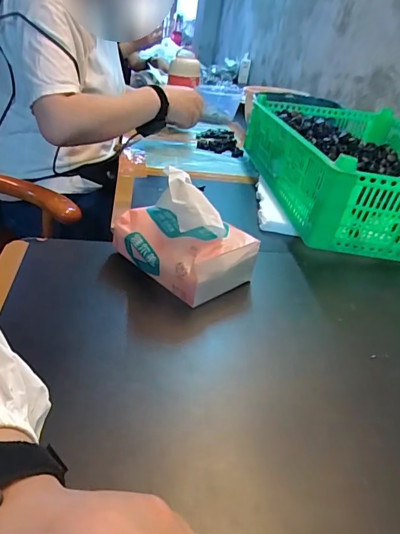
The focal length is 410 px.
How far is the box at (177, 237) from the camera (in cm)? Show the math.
Opposite edges: (130, 208), (223, 293)
Real size ≈ 13.6 cm
Size in pixels = √((223 - 130)² + (293 - 208)²) = 126 px
Distance from the camera = focal length × real size / size in pixels = 410 × 13.6 / 126 = 44.3 cm
